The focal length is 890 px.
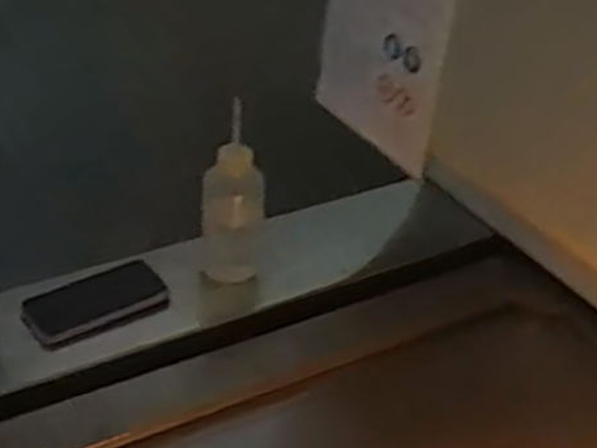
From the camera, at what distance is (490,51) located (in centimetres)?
80.6

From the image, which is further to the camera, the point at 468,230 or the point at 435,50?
the point at 468,230

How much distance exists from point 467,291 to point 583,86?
0.367m

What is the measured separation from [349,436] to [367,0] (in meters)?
0.456

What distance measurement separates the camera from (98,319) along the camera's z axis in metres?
0.931

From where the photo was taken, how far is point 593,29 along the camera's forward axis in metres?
0.709

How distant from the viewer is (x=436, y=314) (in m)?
1.023

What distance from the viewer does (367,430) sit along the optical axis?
3.157 ft

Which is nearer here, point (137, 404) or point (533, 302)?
point (137, 404)

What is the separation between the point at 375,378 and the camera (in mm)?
960

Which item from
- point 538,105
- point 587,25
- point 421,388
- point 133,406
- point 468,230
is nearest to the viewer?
point 587,25

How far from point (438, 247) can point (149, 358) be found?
40.1cm

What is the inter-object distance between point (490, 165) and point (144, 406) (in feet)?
1.349

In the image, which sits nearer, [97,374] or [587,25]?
[587,25]

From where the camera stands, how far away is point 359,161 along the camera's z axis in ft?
3.727

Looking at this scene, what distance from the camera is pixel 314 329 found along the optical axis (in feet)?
3.250

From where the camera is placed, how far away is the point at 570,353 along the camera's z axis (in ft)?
3.255

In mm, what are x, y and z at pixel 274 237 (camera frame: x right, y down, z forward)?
(-27, 15, 1026)

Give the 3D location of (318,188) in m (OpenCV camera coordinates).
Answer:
(0.025, -0.046, 1.161)

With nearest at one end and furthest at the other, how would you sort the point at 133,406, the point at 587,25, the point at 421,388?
1. the point at 587,25
2. the point at 133,406
3. the point at 421,388

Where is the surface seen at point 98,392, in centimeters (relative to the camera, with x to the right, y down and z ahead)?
(-19.8, 16.7, 87.3)

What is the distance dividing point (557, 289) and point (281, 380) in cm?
36.1

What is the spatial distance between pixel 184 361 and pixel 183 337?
0.026 metres
